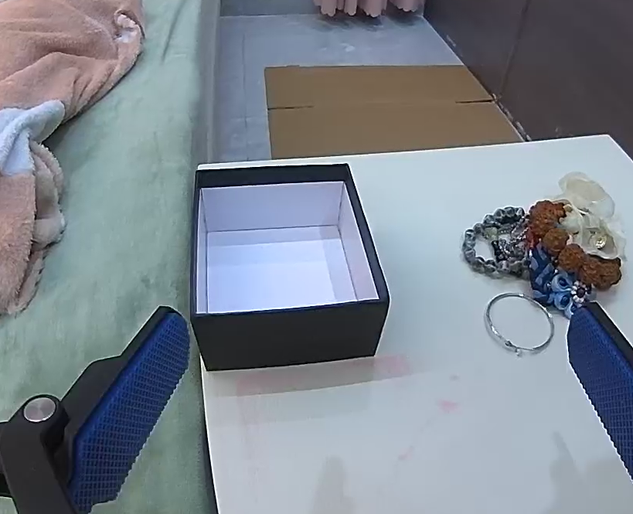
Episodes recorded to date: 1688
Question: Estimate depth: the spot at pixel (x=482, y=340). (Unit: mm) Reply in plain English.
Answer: Looking through the camera, the spot at pixel (x=482, y=340) is about 302 millimeters away.

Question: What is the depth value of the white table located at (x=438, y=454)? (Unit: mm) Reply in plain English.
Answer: The distance between the lens and the white table located at (x=438, y=454) is 251 millimeters.

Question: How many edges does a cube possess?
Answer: A cube possesses twelve edges.

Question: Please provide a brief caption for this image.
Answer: Empty box and jewellery beside a bed

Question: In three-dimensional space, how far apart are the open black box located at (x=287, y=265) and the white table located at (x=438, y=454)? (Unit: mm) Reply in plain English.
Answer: distance from the open black box located at (x=287, y=265) to the white table located at (x=438, y=454) is roughly 164 millimeters

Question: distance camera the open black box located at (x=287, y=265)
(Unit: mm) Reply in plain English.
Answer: The open black box located at (x=287, y=265) has a depth from the camera of 338 millimeters.

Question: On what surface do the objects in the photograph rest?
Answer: A white tabletop

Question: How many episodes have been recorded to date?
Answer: A total of 1688 episodes have been recorded to date.

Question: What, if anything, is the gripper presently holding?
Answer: Nothing

